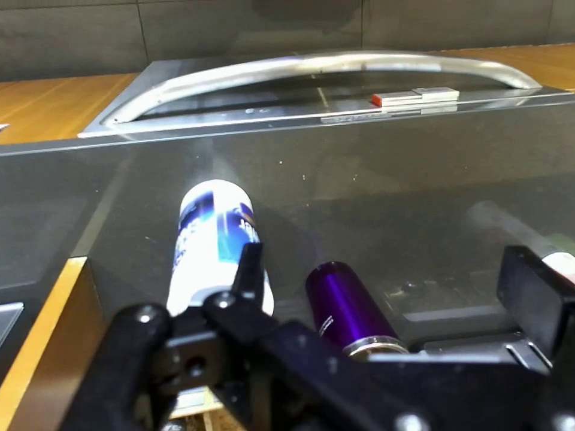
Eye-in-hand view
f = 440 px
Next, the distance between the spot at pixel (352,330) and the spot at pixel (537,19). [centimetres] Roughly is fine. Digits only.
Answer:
135
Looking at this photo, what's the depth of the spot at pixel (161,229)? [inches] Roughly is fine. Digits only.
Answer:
19
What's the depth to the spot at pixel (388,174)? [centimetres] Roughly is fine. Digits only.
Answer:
50
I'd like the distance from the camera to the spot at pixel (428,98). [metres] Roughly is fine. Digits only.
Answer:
0.52
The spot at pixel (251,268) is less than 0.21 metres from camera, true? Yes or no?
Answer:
Yes
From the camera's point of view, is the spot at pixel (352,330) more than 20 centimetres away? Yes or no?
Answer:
Yes
